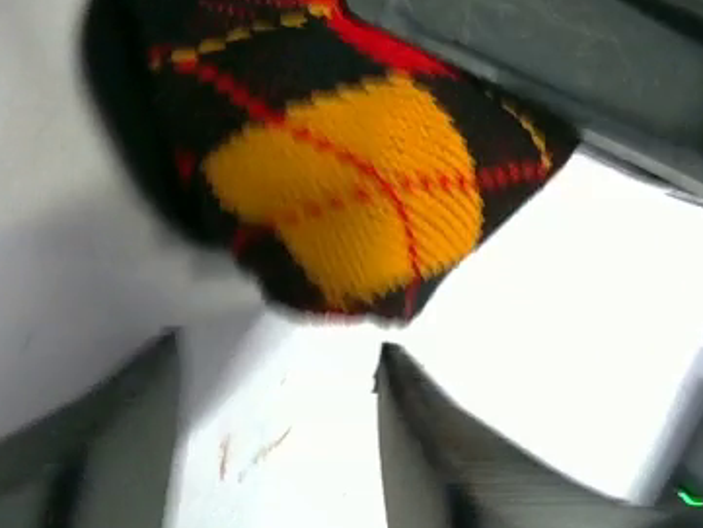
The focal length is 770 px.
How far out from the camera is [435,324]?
0.747ft

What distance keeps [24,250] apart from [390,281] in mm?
62

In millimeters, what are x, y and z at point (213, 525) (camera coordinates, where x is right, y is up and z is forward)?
(-31, -59, 170)

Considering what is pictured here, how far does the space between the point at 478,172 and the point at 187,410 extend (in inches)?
3.09

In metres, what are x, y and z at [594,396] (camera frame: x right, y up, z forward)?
(0.105, -0.057, 0.334)

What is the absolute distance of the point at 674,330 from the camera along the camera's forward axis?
1.323 feet

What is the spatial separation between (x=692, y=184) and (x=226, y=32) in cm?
8.4

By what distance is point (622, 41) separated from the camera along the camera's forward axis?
0.135 metres

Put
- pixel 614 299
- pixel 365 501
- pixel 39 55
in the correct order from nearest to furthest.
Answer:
pixel 39 55
pixel 365 501
pixel 614 299

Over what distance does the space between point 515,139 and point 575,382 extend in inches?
8.05

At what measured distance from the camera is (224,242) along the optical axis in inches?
5.42

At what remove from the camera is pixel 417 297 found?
0.132m

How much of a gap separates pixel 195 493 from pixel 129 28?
0.097 meters

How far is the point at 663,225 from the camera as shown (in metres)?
0.367

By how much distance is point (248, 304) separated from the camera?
0.554ft

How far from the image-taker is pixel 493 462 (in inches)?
3.47

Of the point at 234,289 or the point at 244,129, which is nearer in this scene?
the point at 244,129

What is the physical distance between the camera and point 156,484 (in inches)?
4.85

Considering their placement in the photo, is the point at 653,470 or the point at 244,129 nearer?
the point at 244,129

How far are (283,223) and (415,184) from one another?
2.3 cm

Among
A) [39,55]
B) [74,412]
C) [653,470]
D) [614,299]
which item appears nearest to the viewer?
[74,412]

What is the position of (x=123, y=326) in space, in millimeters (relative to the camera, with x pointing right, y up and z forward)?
(-44, -12, 144)

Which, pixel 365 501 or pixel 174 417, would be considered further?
pixel 365 501
